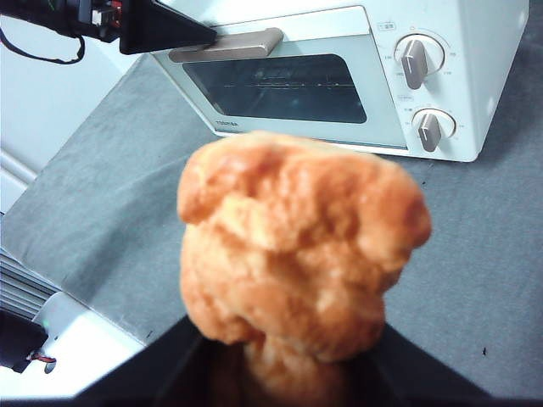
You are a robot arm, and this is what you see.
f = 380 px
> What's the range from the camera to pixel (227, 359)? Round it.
9 cm
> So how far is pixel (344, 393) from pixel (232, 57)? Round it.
33 cm
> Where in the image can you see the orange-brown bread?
(298, 246)
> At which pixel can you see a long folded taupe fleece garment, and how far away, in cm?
I can't find the long folded taupe fleece garment in this picture.
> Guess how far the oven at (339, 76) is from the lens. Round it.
35 cm
